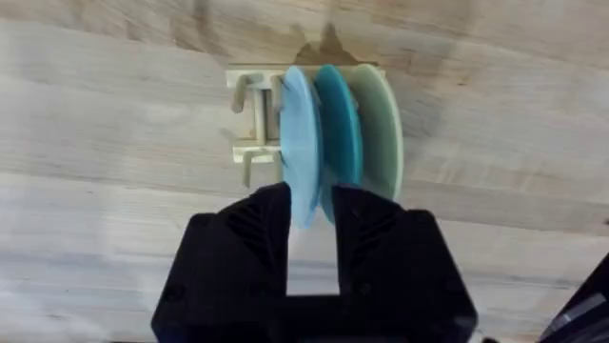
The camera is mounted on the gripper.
<question>At what distance from the camera does the teal plate at x=339, y=124 appear? Report lengths in inches.</question>
<answer>About 8.6 inches</answer>
<question>Estimate how far from the lens the dish rack at x=261, y=120 is. Report lengths in inches.</question>
<answer>About 11.8 inches</answer>
<question>What's the distance from my viewpoint to the pale green plate at x=382, y=129? Report lengths in inches.</question>
<answer>About 8.4 inches</answer>
<question>How much distance separates the camera from the spot at x=287, y=50? Report lengths in inches.</question>
<answer>About 11.0 inches</answer>
<question>For this image, determine the depth of the spot at x=134, y=139. Report lengths in inches.</question>
<answer>About 12.1 inches</answer>
<question>What's the distance from my viewpoint to the spot at x=231, y=176? Report lengths in inches.</question>
<answer>About 13.1 inches</answer>
<question>Could you estimate how far the spot at x=247, y=115 is from the camera? Report lengths in inches.</question>
<answer>About 11.9 inches</answer>
<question>Need the farther of the spot at x=500, y=134 and the spot at x=31, y=91 from the camera.</question>
<answer>The spot at x=500, y=134</answer>
